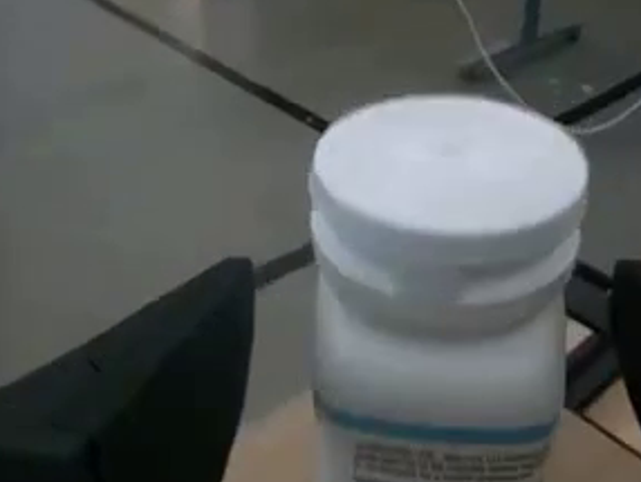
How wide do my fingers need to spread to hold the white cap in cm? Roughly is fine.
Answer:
about 4cm
